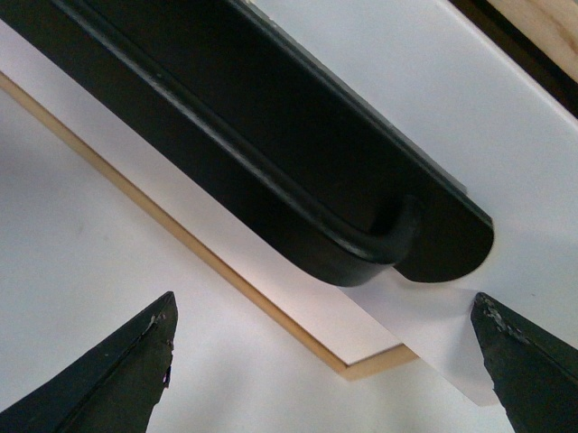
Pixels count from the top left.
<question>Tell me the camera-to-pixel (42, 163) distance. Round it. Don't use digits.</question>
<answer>Twenty-three centimetres</answer>
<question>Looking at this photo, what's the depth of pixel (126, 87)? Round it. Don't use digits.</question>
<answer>Seven centimetres</answer>
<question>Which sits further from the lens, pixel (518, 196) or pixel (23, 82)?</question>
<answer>Pixel (23, 82)</answer>
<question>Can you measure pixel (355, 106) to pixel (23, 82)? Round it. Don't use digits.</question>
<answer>Twenty-four centimetres</answer>
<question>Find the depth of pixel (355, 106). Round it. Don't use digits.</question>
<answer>Eight centimetres</answer>
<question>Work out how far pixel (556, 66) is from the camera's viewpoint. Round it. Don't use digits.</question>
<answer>Ten centimetres</answer>
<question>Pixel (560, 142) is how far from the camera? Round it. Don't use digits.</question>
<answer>Eight centimetres</answer>
